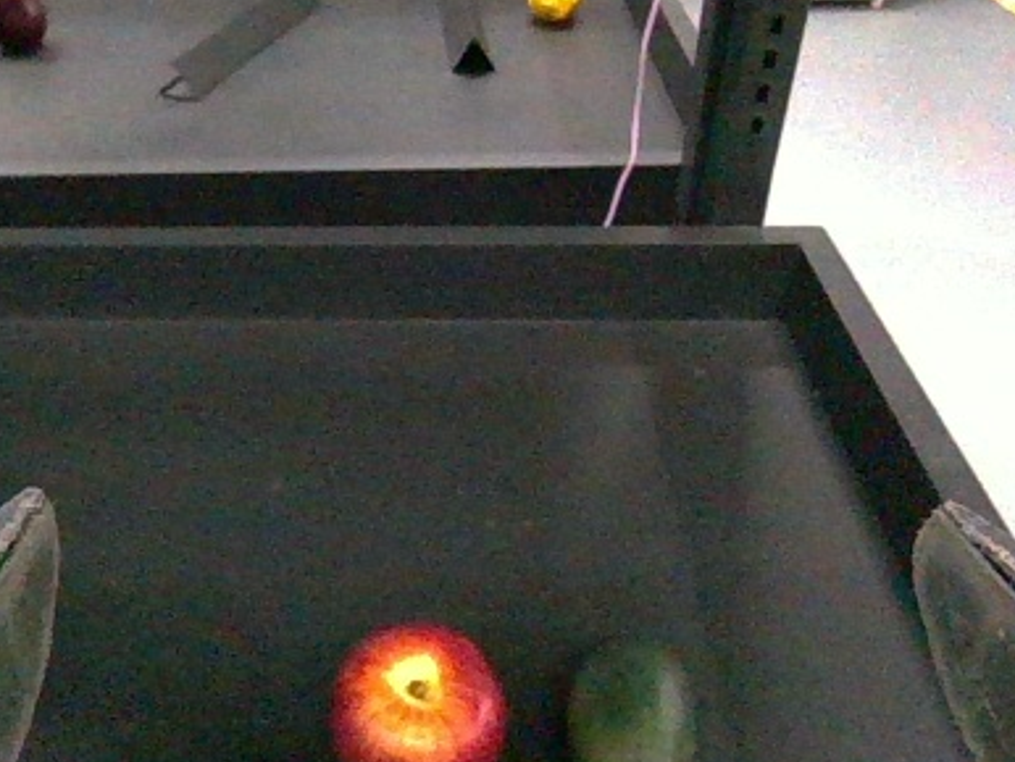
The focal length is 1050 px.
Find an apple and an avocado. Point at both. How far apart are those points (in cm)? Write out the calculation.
Apple: pixel (422, 721), depth ~ 45.5 cm
Avocado: pixel (635, 742), depth ~ 46.7 cm
Difference across the image ~ 9.7 cm
Depth difference = 46.7 - 45.5 = 1.2 cm
Total distance = sqrt(difference across the image**2 + depth difference**2) = sqrt(9.7**2 + 1.2**2) = 9.8 cm
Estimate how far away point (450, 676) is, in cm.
47.2
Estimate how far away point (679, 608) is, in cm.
57.5
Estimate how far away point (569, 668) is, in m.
0.540
